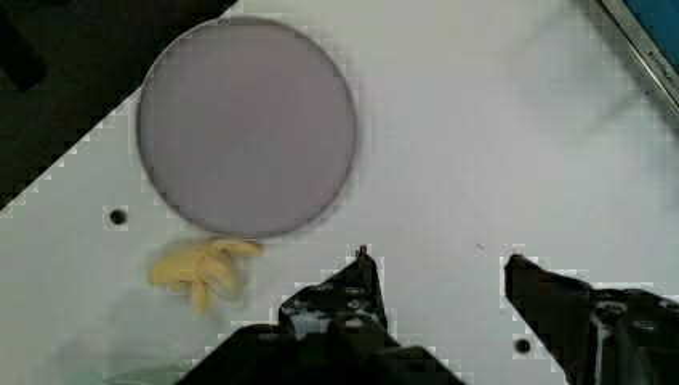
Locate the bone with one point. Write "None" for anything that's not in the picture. None
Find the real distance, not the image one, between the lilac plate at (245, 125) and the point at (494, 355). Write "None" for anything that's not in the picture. 363 millimeters
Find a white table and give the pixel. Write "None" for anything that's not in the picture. (495, 145)
